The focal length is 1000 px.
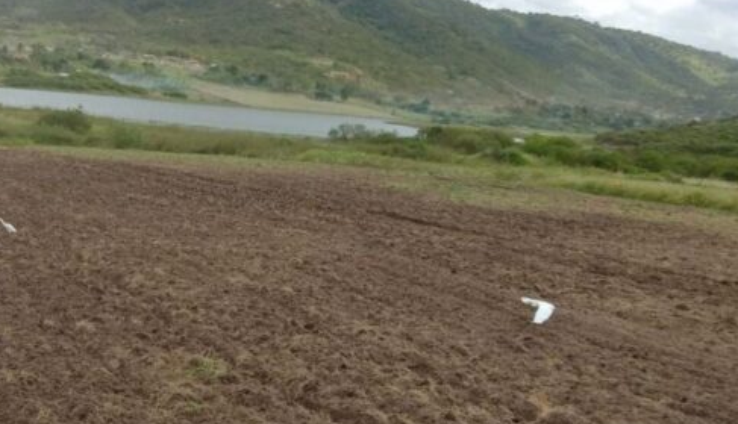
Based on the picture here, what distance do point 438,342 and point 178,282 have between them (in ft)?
9.91

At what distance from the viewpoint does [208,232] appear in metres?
13.6

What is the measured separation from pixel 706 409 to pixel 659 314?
10.7 ft

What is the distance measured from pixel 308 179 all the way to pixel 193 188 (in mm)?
4679

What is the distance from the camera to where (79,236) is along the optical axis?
12.5 metres

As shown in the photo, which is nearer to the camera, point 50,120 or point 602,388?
point 602,388

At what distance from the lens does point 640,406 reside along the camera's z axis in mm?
7085

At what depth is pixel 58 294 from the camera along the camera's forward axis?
927 centimetres

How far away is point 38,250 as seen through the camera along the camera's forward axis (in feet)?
37.4

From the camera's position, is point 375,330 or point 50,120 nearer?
point 375,330

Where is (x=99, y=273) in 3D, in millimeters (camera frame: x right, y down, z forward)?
(-2822, 642, 10258)

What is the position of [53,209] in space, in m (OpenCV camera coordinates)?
(-4.86, -0.04, 15.09)

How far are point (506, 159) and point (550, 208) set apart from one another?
15172 mm

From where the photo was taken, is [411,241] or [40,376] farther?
[411,241]

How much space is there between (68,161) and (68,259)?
14.9 m

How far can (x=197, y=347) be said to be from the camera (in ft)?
25.3

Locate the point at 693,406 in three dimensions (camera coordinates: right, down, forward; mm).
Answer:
(2270, 1372, 7226)

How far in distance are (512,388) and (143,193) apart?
40.2ft

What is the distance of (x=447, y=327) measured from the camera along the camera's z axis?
353 inches

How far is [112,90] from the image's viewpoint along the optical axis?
71.8 metres

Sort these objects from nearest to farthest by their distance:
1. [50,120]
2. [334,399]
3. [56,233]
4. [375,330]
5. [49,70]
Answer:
[334,399] < [375,330] < [56,233] < [50,120] < [49,70]

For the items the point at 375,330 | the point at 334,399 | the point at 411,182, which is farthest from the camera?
the point at 411,182

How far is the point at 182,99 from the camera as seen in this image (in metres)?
74.5
